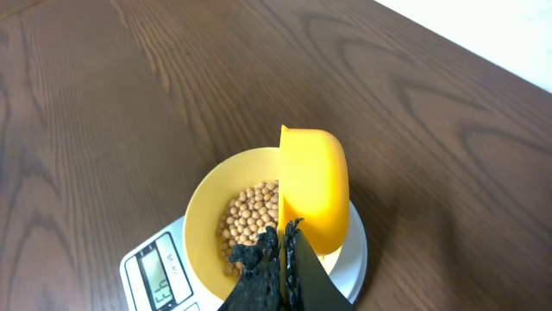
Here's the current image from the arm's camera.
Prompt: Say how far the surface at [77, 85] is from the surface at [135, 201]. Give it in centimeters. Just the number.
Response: 27.1

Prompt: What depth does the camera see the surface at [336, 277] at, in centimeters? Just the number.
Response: 21.5

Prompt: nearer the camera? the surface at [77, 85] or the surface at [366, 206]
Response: surface at [366, 206]

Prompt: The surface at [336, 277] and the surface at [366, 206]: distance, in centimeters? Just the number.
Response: 8.7

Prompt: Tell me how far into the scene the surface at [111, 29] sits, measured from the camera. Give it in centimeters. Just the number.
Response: 53.3

